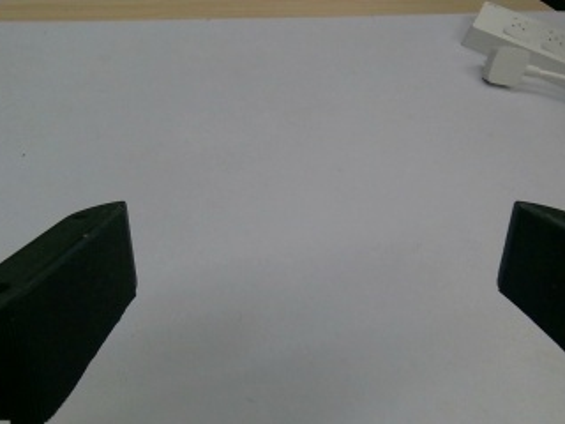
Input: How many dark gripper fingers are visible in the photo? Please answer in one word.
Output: Two
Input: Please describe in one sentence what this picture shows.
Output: The picture shows a mostly bare, pale surface seen between black gripper fingers, with a white power strip and plug in the top right corner and a strip of light wood along the top.
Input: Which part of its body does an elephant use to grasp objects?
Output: Its trunk
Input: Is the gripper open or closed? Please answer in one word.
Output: Open
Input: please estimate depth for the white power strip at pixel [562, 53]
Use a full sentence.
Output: The white power strip at pixel [562, 53] has a depth from the camera of 417 millimeters.
